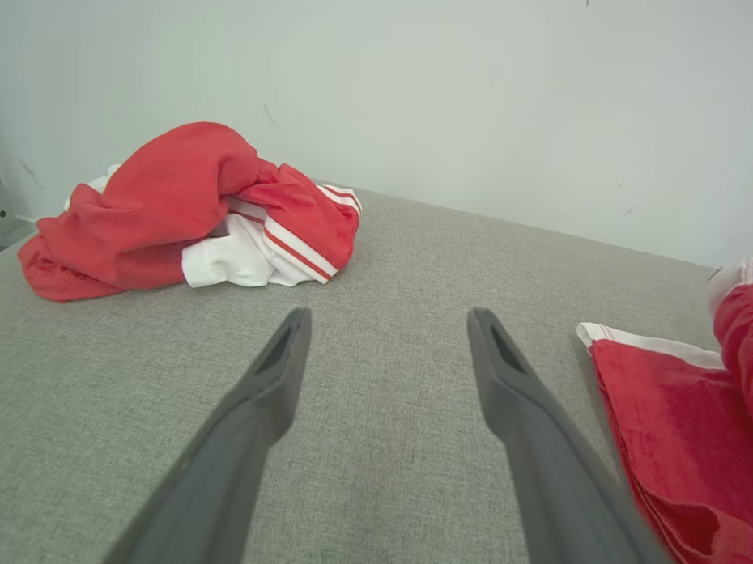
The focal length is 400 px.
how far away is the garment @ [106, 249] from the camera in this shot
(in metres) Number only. 0.218
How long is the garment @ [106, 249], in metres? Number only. 0.192
